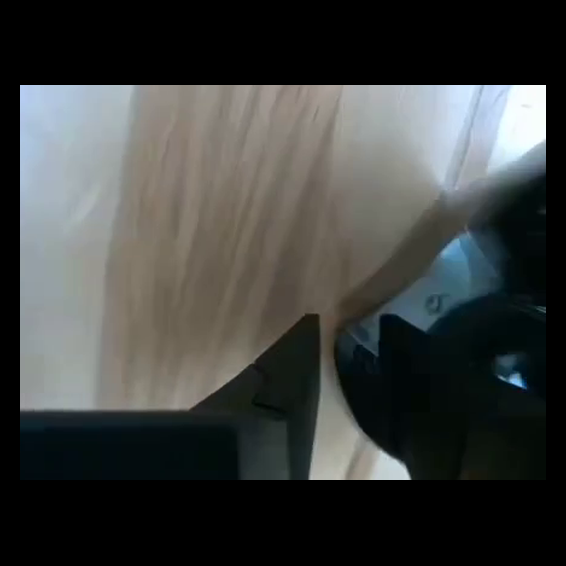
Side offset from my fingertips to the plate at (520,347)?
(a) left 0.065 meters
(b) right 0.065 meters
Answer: (b)
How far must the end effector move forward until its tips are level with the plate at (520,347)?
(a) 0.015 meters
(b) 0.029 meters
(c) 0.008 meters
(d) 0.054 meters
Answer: (b)
